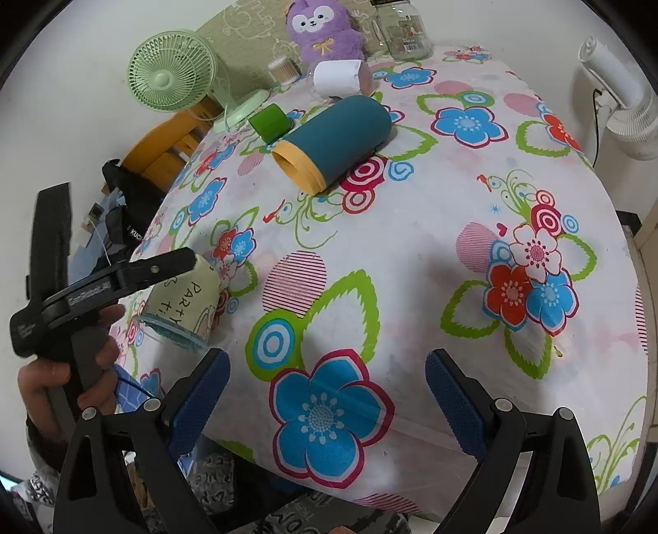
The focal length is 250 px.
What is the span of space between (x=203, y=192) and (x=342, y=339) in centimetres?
35.0

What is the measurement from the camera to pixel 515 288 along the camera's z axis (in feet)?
0.41

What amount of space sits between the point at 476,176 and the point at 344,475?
0.774 feet

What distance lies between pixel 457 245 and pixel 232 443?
0.730 feet

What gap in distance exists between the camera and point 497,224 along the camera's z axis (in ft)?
0.47

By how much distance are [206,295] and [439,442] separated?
7.77 inches

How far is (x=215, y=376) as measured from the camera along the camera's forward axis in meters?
0.09

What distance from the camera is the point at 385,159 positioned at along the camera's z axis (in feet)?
0.70

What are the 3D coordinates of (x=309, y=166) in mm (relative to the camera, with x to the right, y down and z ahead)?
(-15, -93, 191)

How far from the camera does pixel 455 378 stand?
0.270ft

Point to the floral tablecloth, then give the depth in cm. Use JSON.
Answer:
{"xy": [411, 247], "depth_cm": 16.8}

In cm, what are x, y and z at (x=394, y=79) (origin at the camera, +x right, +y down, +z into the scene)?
(10.4, -31.2, 28.9)

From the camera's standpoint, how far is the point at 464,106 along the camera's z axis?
8.09 inches

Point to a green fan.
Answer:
[173,78]

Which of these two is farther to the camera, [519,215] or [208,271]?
[208,271]

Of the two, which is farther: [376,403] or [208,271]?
[208,271]

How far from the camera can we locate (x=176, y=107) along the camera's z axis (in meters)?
0.39

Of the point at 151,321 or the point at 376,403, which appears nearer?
the point at 376,403

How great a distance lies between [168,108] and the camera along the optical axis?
0.39 m
